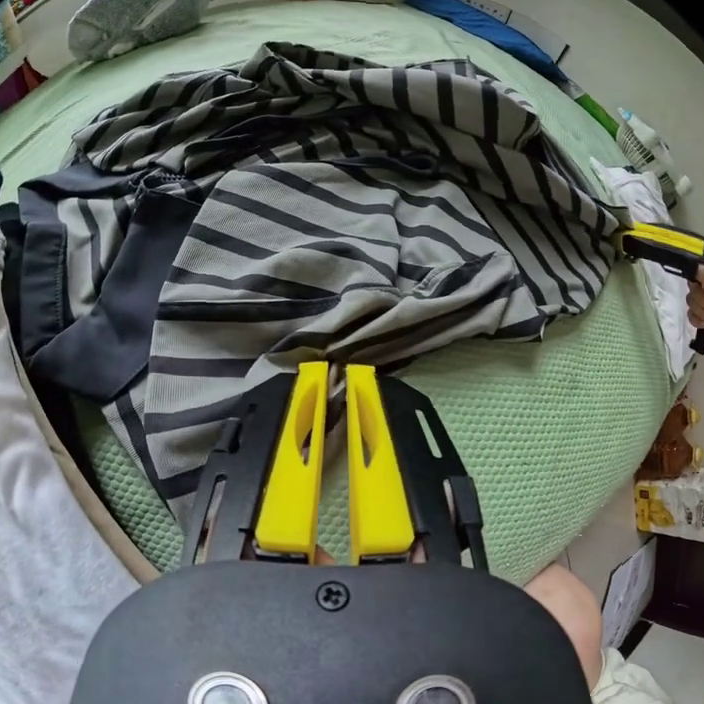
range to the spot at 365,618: 3.7 centimetres.
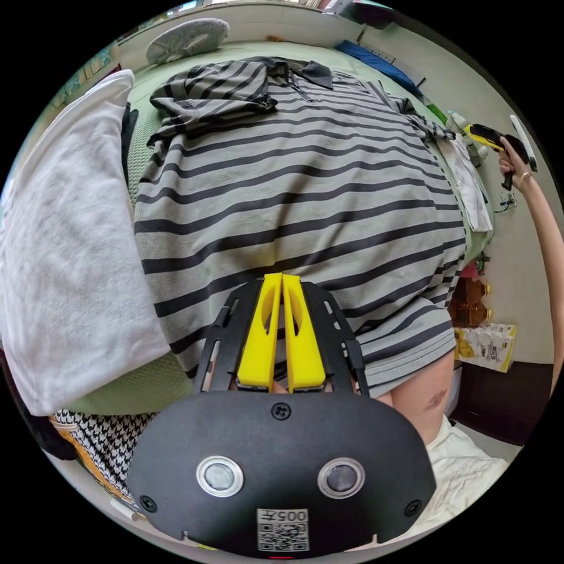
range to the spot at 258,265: 18.3 centimetres.
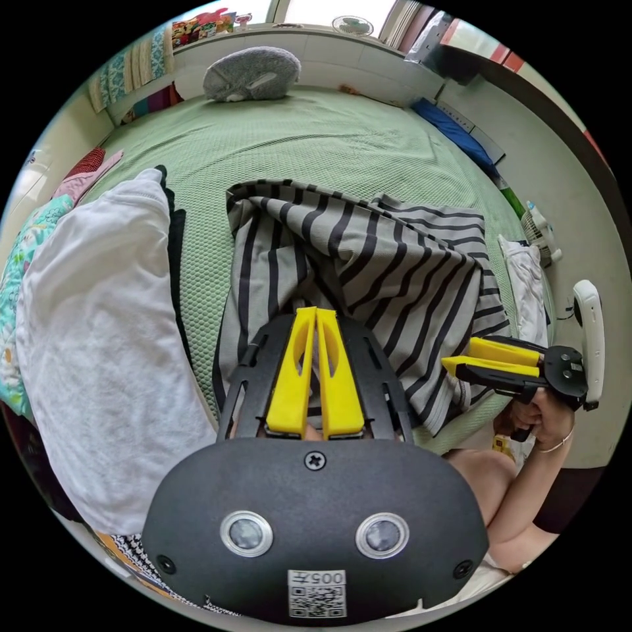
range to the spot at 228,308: 22.9 centimetres.
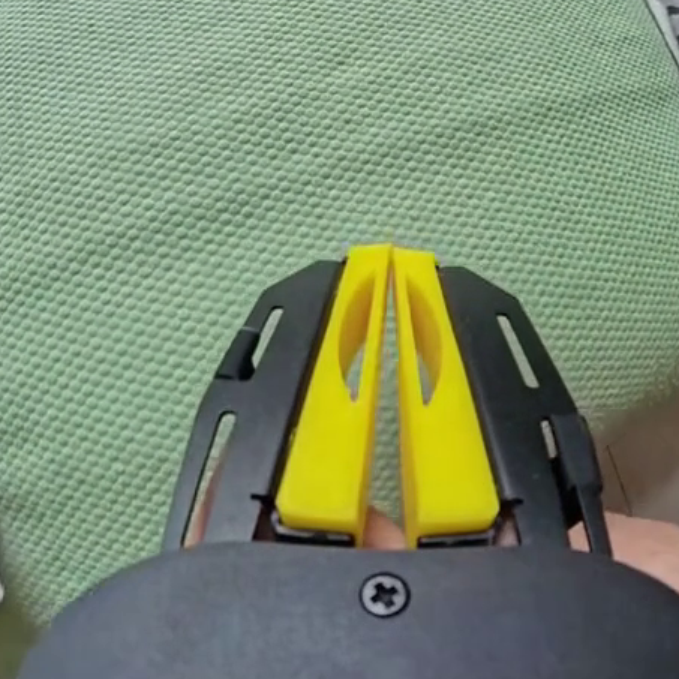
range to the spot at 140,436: 24.5 centimetres.
